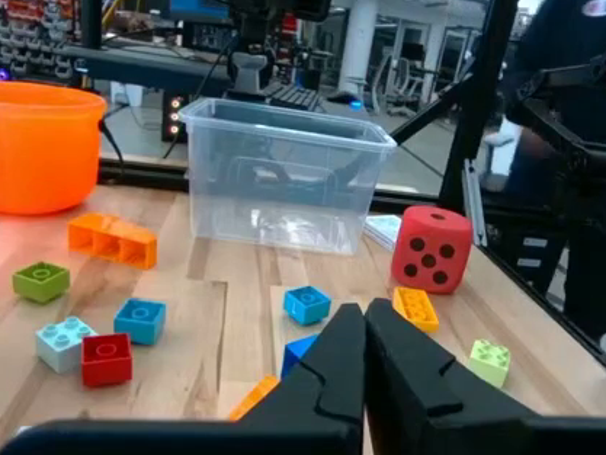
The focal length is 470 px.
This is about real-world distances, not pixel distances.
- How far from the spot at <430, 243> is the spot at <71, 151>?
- 432 mm
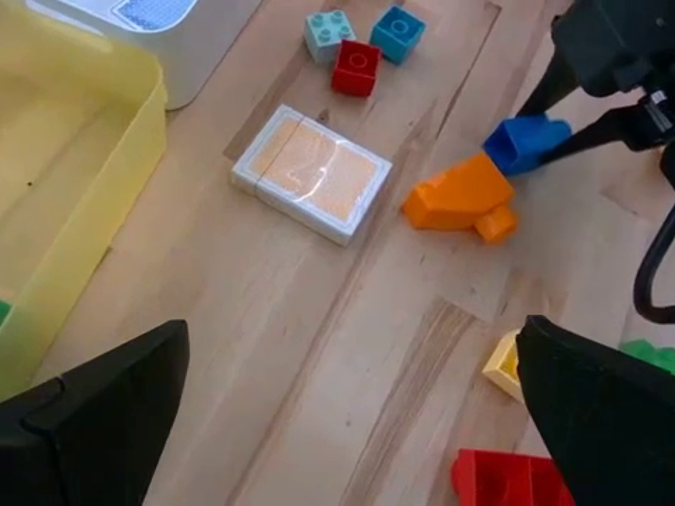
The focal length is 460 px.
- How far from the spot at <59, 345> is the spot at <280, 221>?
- 156 mm
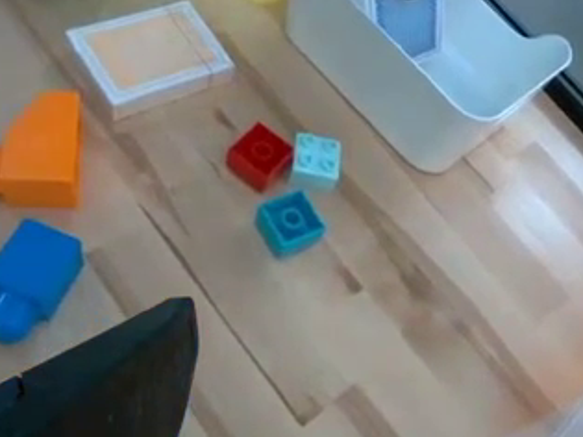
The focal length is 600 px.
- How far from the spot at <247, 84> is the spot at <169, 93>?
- 61 mm
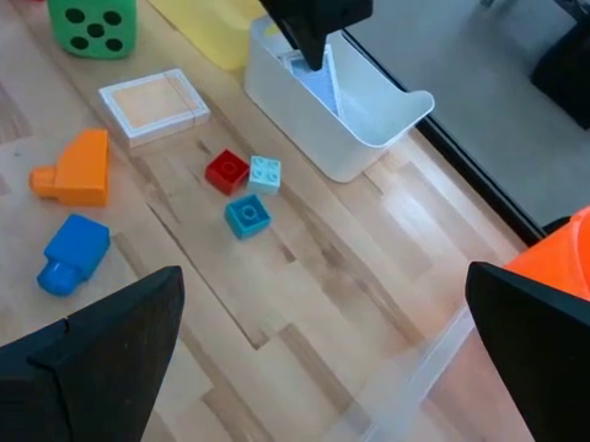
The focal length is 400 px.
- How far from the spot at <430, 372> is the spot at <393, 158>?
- 331 mm
